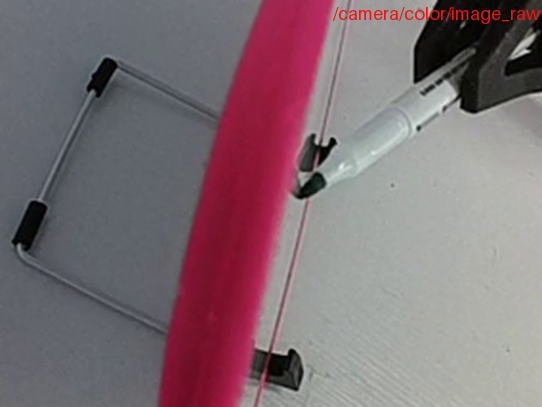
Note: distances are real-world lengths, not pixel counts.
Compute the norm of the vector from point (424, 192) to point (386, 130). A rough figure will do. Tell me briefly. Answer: About 14 inches.
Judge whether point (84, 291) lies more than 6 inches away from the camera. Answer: yes
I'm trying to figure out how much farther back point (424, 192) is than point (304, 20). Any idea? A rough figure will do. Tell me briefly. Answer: Close to 17 inches.
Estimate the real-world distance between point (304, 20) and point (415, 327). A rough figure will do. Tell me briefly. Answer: About 15 inches.
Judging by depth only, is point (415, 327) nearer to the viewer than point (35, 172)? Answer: no
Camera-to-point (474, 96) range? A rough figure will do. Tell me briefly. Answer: That's 6 inches.
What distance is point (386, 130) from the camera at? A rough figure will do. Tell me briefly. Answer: Approximately 6 inches.
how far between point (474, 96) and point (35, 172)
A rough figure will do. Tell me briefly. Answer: Roughly 11 inches.
